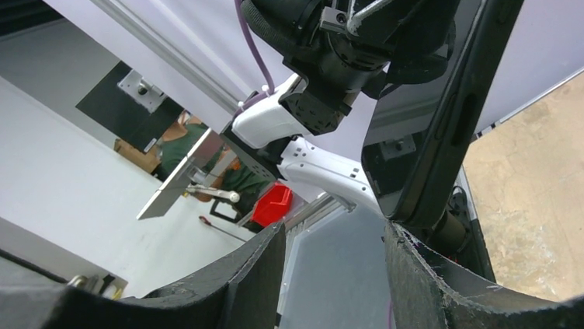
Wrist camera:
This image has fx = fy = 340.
* **lateral correction for the phone:** right
* **the phone along-axis offset from the jaw tips:** 2.4 centimeters
